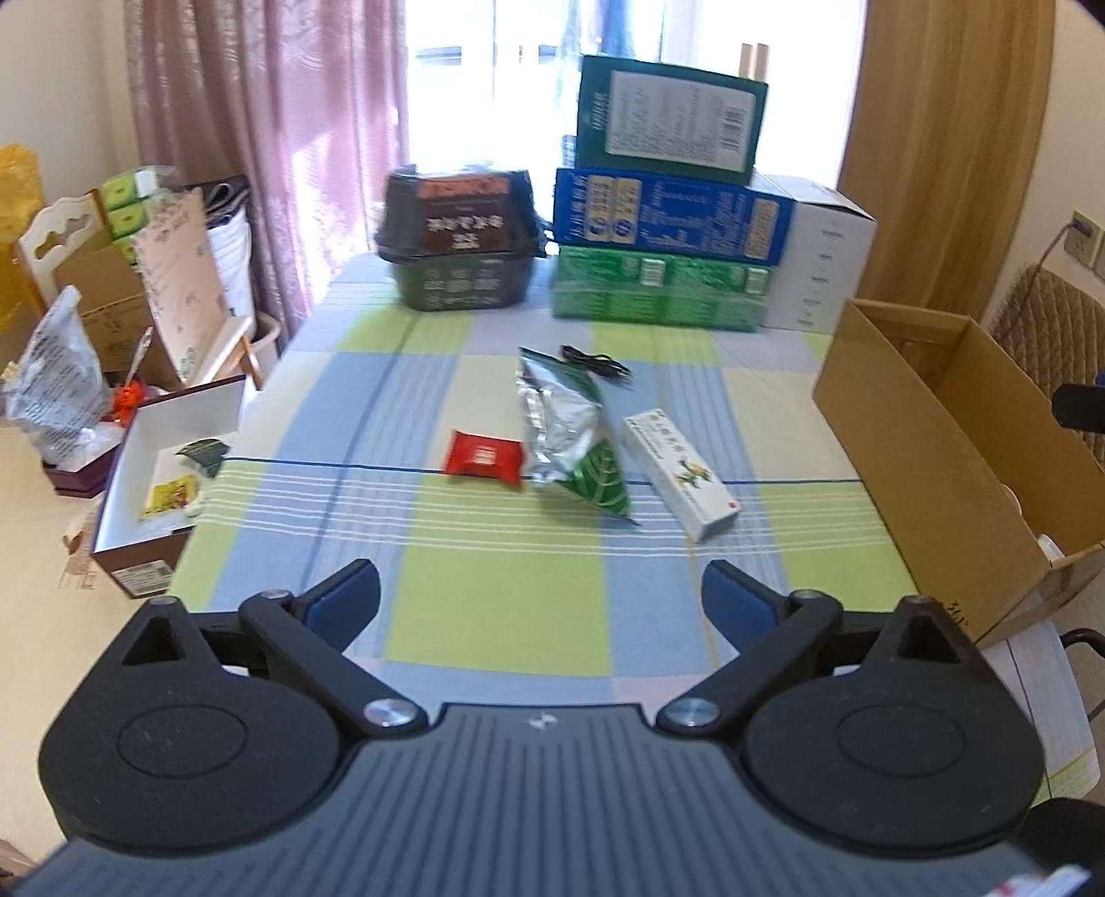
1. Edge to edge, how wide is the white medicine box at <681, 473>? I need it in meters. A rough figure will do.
0.05 meters
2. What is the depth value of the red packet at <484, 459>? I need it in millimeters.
413 millimeters
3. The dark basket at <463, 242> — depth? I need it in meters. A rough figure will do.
0.54 meters
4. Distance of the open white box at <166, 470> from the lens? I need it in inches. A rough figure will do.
29 inches
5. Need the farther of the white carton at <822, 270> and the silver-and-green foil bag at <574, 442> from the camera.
The white carton
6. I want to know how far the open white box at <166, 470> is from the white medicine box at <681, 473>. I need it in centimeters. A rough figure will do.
84 centimeters
